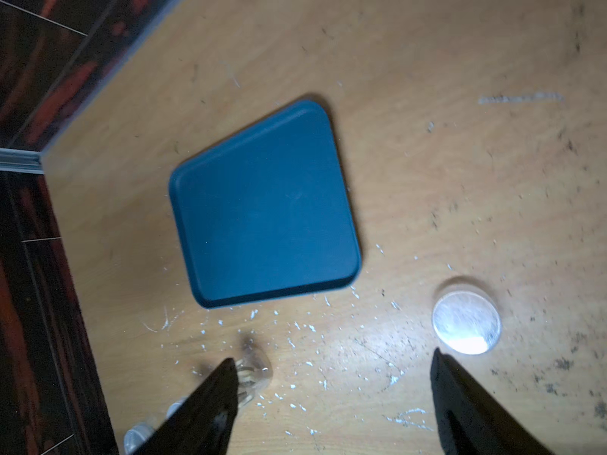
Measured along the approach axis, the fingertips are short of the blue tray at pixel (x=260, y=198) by 10.8 inches.
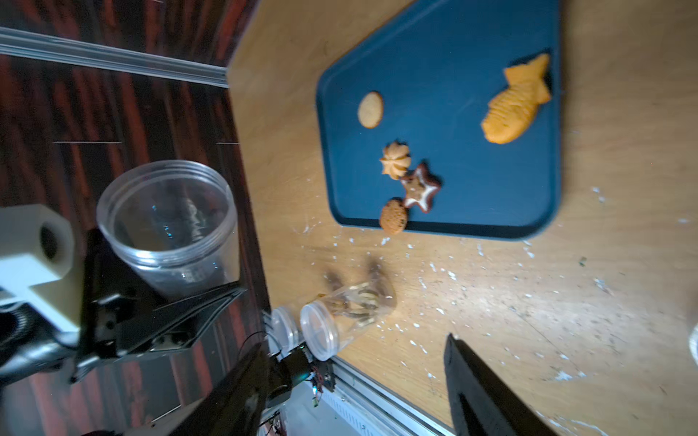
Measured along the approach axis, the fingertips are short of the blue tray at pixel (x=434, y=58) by 8.9 inches.
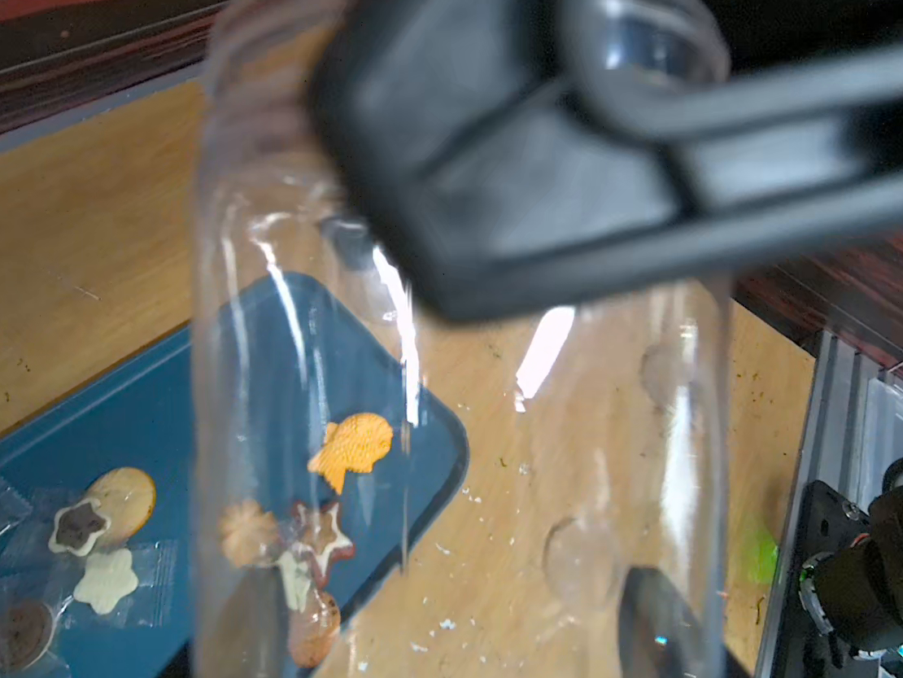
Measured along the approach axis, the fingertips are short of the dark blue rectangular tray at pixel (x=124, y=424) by 8.8 inches.
